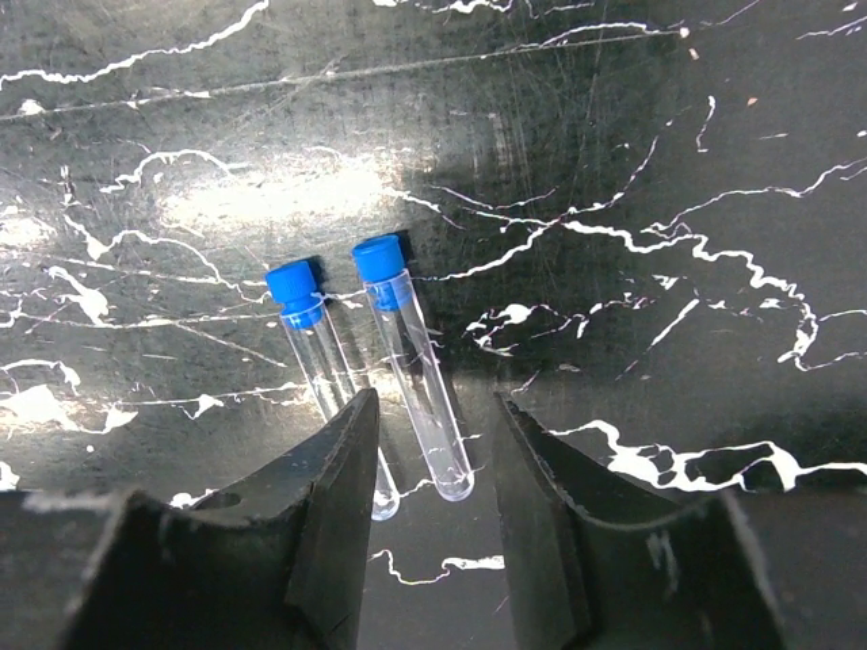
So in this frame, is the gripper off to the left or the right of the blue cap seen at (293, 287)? Right
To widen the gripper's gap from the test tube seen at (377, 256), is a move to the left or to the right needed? Right
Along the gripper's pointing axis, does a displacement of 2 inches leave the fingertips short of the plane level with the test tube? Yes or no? No
